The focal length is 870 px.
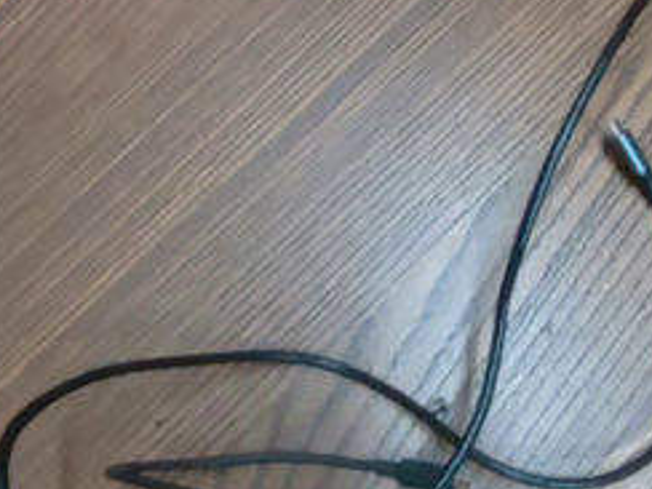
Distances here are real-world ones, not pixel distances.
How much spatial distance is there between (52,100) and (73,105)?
0.011 metres

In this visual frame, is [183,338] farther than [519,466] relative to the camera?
Yes

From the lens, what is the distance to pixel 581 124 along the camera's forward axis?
0.400 metres

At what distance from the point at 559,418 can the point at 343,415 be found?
0.310ft

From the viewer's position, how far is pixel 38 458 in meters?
0.391

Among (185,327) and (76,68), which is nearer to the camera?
(185,327)

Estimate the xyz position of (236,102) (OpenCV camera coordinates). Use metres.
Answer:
(-0.040, -0.067, 0.421)

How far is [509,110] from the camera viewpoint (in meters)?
0.405

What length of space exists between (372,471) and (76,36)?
24.9 cm

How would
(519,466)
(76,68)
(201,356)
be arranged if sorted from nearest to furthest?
(519,466) → (201,356) → (76,68)

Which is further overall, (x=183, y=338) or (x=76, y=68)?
(x=76, y=68)

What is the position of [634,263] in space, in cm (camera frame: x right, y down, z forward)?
(14.1, 0.8, 38.2)

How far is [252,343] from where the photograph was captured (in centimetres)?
39.3

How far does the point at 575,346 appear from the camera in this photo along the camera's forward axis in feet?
1.235

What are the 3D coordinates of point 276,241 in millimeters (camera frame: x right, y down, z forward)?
(-21, -1, 402)

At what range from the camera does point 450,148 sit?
0.404m

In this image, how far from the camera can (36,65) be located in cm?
43.5

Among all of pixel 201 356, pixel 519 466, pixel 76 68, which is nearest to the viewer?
pixel 519 466

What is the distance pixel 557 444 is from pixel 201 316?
0.166 m

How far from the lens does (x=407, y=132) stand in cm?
40.8

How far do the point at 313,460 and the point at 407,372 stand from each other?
0.180 ft

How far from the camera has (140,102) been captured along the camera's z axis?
0.425 m

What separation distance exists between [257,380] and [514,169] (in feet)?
0.494
